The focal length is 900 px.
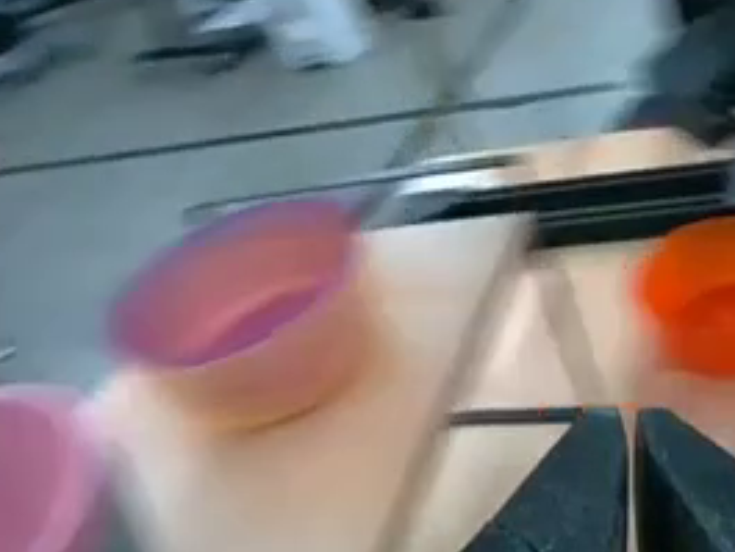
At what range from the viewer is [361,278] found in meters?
0.396

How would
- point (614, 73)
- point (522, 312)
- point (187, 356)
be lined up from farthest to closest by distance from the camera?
point (614, 73) > point (522, 312) > point (187, 356)

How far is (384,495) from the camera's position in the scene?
337 millimetres

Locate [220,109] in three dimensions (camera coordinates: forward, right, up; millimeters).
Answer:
(4126, -615, 725)

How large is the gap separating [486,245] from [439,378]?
0.327ft

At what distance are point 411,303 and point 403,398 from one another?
0.068 meters

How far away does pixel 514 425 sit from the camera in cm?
55.8

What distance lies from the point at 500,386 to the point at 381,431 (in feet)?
0.791

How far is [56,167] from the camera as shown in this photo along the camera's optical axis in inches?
165.68

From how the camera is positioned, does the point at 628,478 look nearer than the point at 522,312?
Yes

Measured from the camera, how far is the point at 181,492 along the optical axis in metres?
0.386

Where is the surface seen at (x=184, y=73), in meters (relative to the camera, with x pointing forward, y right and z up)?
(4.768, -0.884, 1.012)

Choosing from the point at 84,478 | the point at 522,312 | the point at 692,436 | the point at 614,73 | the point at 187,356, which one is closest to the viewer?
the point at 692,436

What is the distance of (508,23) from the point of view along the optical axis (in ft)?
12.407

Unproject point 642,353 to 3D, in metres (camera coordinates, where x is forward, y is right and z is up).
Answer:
(0.565, 0.179, -0.051)

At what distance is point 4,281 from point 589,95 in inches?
82.69

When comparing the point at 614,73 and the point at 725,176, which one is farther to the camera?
the point at 614,73

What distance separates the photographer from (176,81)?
4.726 meters

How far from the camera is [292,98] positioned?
3.942 metres

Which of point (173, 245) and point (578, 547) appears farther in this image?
point (173, 245)

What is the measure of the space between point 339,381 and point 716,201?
386mm

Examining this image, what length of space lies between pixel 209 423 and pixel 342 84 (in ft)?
11.720

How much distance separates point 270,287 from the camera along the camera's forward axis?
46.4cm
